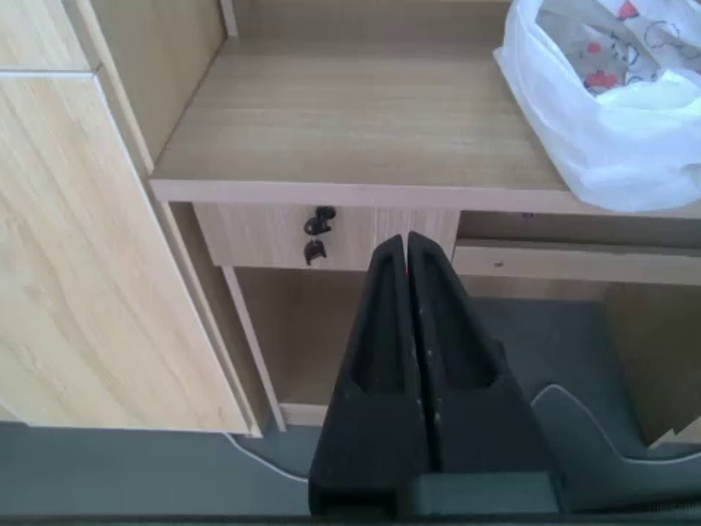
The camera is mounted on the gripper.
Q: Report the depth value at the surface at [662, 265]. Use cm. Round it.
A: 58 cm
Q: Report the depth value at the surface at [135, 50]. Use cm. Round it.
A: 47 cm
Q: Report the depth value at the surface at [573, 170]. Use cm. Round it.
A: 45 cm
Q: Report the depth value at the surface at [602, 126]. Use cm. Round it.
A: 41 cm
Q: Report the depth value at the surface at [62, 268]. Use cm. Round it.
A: 61 cm
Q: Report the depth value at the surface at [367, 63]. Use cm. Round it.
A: 66 cm
